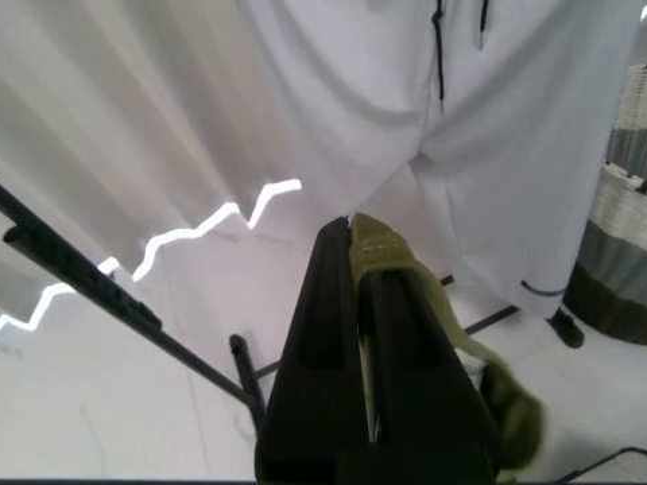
The distance between the lens and the spot at [243, 68] is 43.9 in.
The depth of the spot at [597, 197] is 28.6 in.
From the lens, the spot at [630, 357] is about 37.1 in away.
The spot at [108, 179] sits 46.7 in from the camera.
The camera sees the spot at [639, 233] at a depth of 27.9 in.
The spot at [639, 233] and the spot at [154, 123] are 42.3 in apart.
The distance between the lens and the spot at [147, 395] is 45.4 in.
The spot at [154, 123] has a depth from the camera of 44.4 in.
